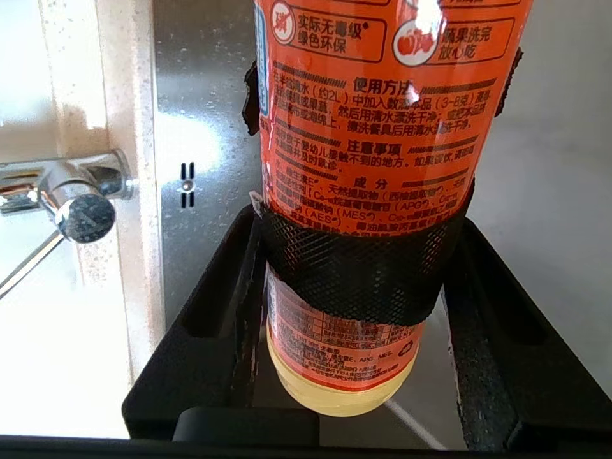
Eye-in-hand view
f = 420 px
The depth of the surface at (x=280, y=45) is 0.08 meters.
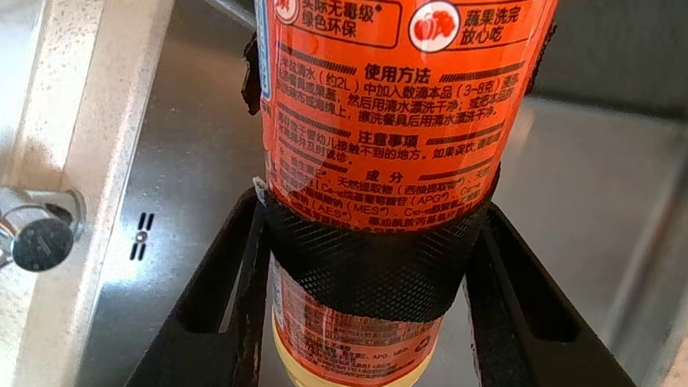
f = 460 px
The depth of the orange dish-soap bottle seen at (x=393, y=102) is 0.08 meters.
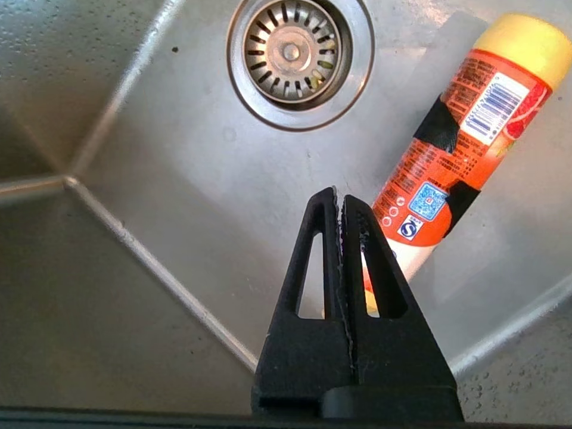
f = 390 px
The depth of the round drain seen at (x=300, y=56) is 0.29 meters.
